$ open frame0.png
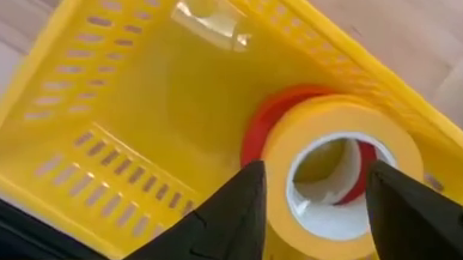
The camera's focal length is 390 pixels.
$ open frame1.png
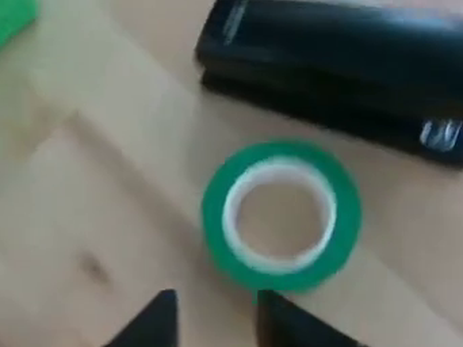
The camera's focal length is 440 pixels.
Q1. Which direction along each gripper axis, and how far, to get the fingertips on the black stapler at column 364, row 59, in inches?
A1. Right 2.1 in, then up 2.4 in, then forward 2.7 in

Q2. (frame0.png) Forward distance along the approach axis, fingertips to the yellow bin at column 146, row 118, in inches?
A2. 3.0 in

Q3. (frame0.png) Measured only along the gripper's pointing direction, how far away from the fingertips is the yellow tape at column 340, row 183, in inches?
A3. 2.3 in

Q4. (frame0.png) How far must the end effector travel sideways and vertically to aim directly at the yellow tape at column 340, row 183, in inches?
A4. Right 0.5 in, then down 1.4 in

